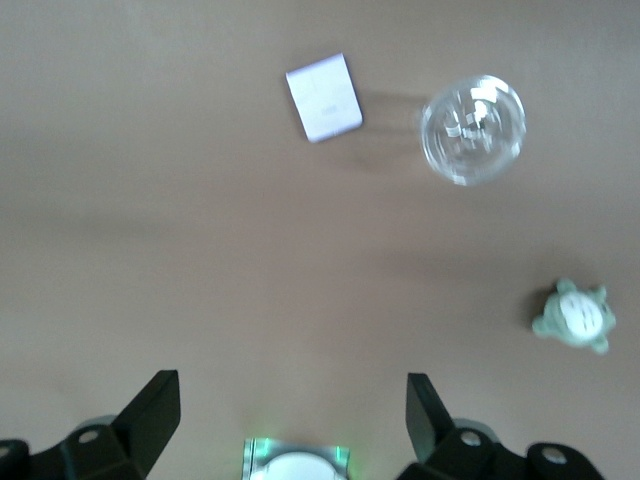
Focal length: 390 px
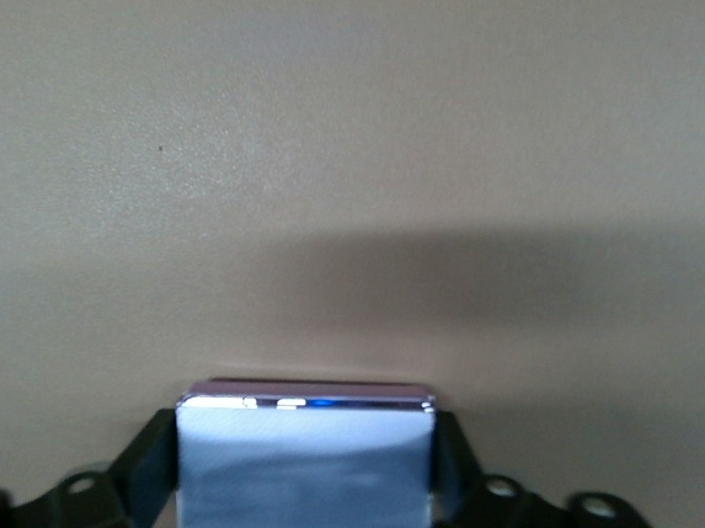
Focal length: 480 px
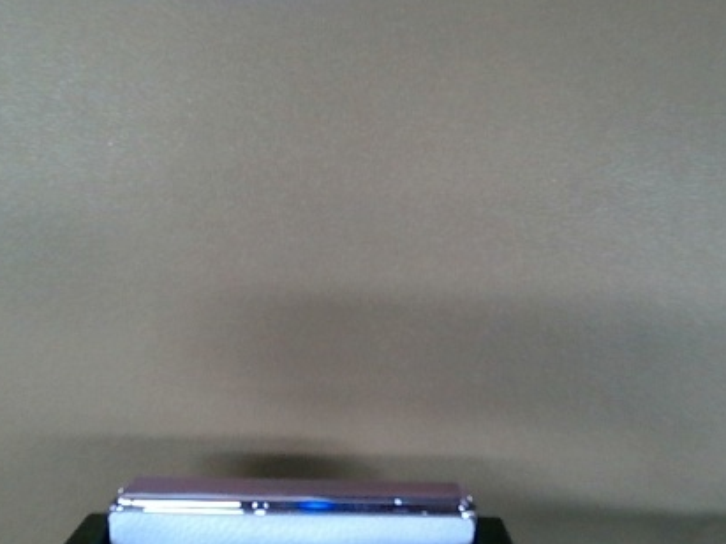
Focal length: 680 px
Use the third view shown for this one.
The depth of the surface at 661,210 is 8 inches.
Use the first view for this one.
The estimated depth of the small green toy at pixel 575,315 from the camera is 21 inches.
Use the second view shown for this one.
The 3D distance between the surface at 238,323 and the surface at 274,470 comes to 2 inches.
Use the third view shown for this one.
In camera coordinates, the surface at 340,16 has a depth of 7 inches.
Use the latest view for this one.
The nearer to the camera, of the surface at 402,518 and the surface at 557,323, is the surface at 402,518.
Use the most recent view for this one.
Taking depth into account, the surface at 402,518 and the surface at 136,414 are 3 inches apart.
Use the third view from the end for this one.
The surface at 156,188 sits 21 inches from the camera.
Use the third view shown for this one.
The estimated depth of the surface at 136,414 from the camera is 7 inches.
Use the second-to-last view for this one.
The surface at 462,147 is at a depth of 6 inches.
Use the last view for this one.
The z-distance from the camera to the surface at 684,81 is 8 inches.
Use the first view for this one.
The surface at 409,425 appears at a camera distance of 6 inches.
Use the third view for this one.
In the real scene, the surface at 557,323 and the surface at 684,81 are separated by 3 inches, point to point.
